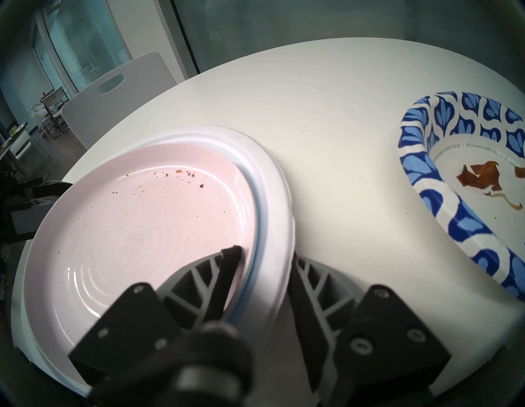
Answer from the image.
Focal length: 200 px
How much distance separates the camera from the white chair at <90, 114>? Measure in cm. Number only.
60.9
